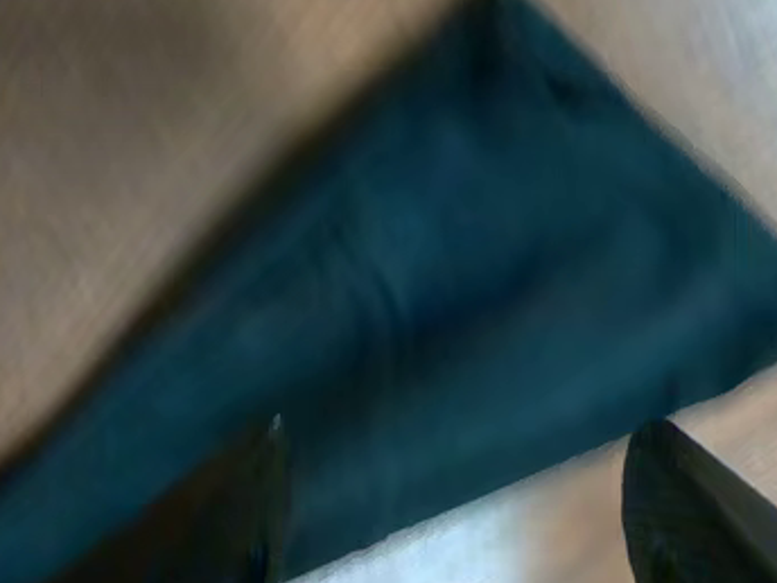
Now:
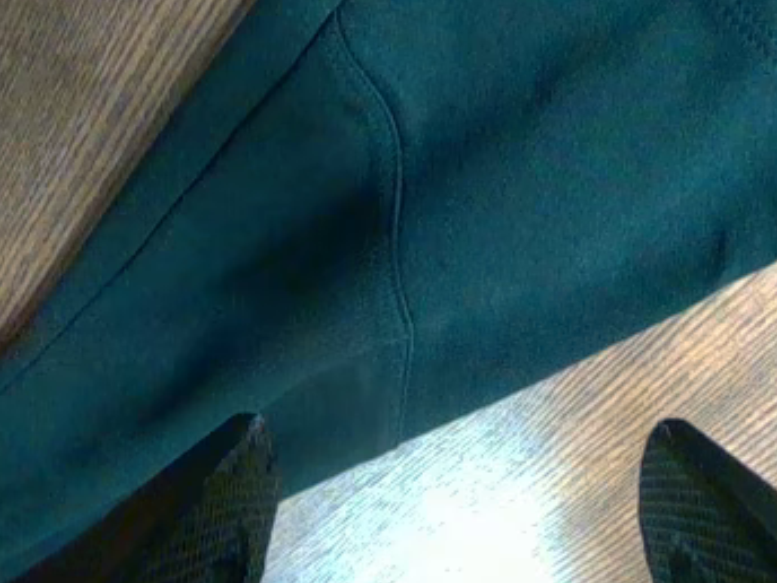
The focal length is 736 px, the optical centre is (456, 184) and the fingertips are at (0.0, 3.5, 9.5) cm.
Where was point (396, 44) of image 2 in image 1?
[387, 243]
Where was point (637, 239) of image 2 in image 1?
[600, 383]
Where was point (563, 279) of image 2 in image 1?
[534, 412]
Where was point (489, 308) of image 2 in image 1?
[469, 436]
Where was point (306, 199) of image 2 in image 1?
[303, 356]
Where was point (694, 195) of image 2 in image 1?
[649, 351]
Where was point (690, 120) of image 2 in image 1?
[647, 298]
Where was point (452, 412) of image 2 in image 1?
[439, 507]
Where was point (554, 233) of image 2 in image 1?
[527, 380]
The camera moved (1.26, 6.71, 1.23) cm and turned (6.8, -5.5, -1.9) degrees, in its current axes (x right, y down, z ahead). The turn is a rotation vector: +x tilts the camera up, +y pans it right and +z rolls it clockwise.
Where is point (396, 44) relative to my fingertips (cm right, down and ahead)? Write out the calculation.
Match in image 1: (387, 243)
Lens distortion: small
With the camera's turn undone = (387, 243) rotated by (-6.8, 5.5, 1.9) degrees = (454, 331)
Disparity in y = 331 − 44 = 287 px
Pixels from centre = 331 − 184 = 147 px
Depth = (focal length × move down − pixels from centre × move ahead) / disparity = (736 × 6.71 − 147 × 1.23) / 287 = (4938.56 − 180.81) / 287 = 4757.75 / 287 = 16.6 cm
Right of the camera = (x − centre x) × depth / focal length = (396 − 456) × 16.6 / 736 = -1.4 cm
Down from the camera = (y − centre y) × depth / focal length = (44 − 184) × 16.6 / 736 = -3.2 cm
From the fingertips = (right, down, depth) − fingertips = (-1.4, -3.2, 16.6) − (0.0, 3.5, 9.5) = (-1.4, -6.7, 7.1) cm
Between the fingers? no
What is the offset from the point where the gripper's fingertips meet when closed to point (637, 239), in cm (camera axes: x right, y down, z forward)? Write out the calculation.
Match in image 1: (600, 383)
Lens distortion: small
With the camera's turn undone = (600, 383) rotated by (-6.8, 5.5, 1.9) degrees = (674, 493)
Disparity in y = 493 − 239 = 254 px
Pixels from centre = 493 − 184 = 309 px
Depth = (focal length × move down − pixels from centre × move ahead) / disparity = (736 × 6.71 − 309 × 1.23) / 254 = (4938.56 − 380.07) / 254 = 4558.49 / 254 = 17.9 cm
Right of the camera = (x − centre x) × depth / focal length = (637 − 456) × 17.9 / 736 = 4.4 cm
Down from the camera = (y − centre y) × depth / focal length = (239 − 184) × 17.9 / 736 = 1.3 cm
From the fingertips = (right, down, depth) − fingertips = (4.4, 1.3, 17.9) − (0.0, 3.5, 9.5) = (4.4, -2.2, 8.4) cm
Between the fingers? no
